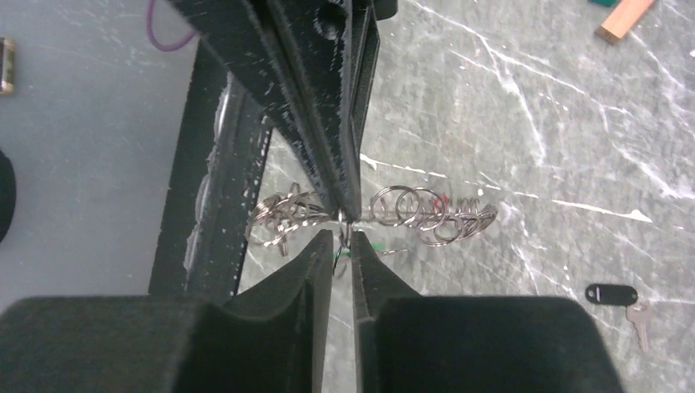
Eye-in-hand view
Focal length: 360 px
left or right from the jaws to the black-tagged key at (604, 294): right
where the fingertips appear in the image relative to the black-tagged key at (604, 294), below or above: above
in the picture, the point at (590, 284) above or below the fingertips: below
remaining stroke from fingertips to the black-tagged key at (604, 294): 8.0 centimeters
